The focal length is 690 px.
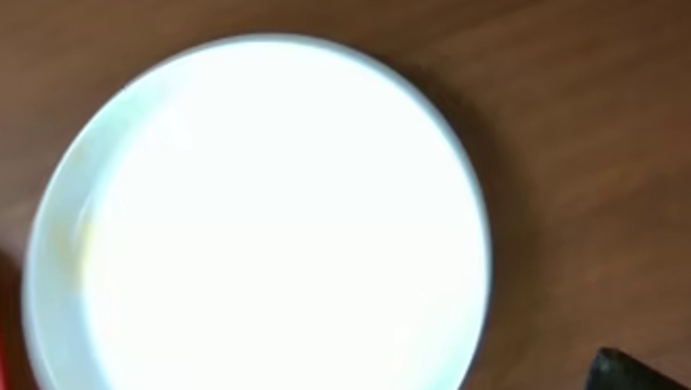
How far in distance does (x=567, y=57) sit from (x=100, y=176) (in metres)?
0.205

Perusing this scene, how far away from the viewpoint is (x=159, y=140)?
0.297m

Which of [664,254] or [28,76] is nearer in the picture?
[664,254]

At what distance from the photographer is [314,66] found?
0.284m

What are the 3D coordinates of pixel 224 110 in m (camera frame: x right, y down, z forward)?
(-0.054, -0.037, 0.297)

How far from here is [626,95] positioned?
0.933 ft

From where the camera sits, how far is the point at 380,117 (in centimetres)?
28.1

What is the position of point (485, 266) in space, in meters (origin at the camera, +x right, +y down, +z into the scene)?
(0.048, 0.024, 0.251)

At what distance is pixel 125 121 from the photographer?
0.292 meters

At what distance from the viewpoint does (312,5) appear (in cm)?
31.4

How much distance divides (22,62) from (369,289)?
21.4 centimetres

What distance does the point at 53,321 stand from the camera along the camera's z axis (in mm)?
275

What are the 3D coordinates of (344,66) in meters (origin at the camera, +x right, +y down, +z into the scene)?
(-0.001, -0.053, 0.279)

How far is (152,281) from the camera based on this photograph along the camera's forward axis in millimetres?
290

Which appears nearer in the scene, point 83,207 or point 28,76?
point 83,207

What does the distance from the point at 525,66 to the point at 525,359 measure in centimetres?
11.7

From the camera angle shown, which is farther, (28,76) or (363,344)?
(28,76)

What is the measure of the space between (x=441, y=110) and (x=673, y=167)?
0.290 feet

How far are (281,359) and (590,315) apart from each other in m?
0.117

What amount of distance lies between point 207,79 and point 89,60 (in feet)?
0.258

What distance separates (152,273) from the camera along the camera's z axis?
0.290m
